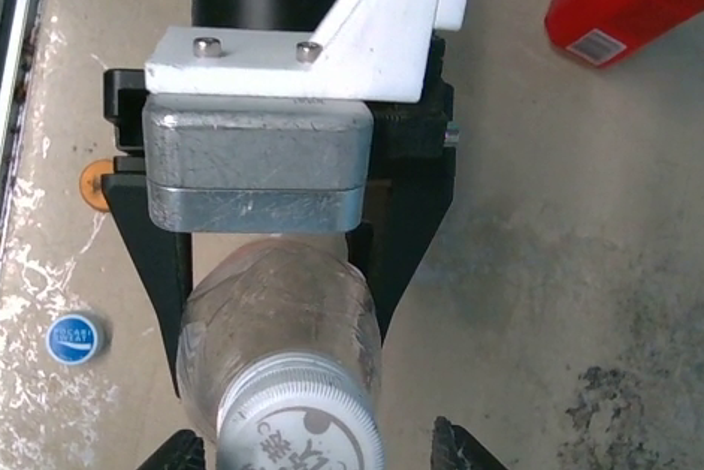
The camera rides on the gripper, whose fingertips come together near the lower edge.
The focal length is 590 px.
Operator: I need to line up with the white cap @ [301, 467]. How far sideways? Answer in m.
Robot: 0.003 metres to the left.
